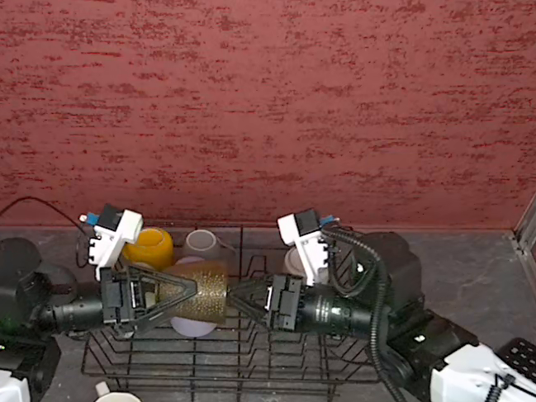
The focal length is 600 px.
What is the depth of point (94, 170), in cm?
115.8
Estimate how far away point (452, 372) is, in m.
0.572
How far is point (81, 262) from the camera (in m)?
0.698
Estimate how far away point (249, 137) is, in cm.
109.1
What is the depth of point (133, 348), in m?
1.037
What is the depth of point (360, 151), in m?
1.121
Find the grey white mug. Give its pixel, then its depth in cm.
(203, 240), 105.1 cm
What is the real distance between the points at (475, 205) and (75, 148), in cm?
80.9
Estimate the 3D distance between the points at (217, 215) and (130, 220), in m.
0.578
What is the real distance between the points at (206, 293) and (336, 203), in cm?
64.6
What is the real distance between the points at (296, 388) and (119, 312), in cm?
46.6
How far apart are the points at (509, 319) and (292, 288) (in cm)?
63.2
